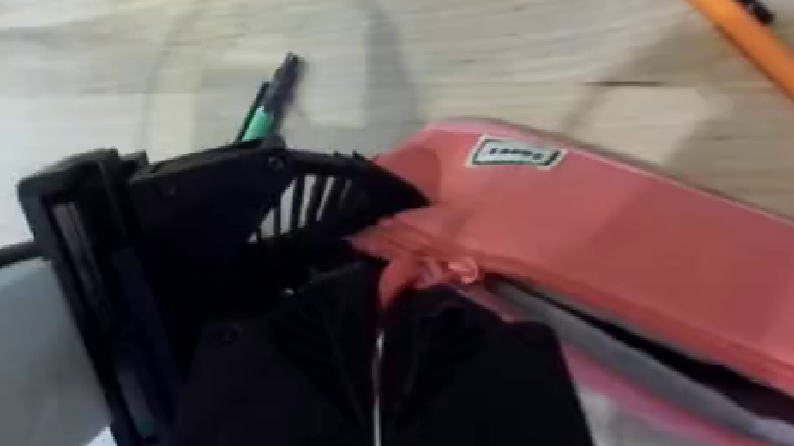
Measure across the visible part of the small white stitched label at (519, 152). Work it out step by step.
Actual size ≈ 3.7 cm
Endpoints: (472, 150), (565, 154)
Size in the image = √((565 − 472)² + (154 − 150)²) = 93 px
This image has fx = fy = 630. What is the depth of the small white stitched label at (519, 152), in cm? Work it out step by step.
Depth = focal length × actual size / size in the image = 630 × 3.7 / 93 = 25.1 cm
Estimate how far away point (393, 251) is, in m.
0.222
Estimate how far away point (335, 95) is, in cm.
32.8
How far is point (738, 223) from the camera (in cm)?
21.0
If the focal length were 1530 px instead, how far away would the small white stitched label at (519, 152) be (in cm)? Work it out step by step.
Depth = focal length × actual size / size in the image = 1530 × 3.7 / 93 = 60.9 cm
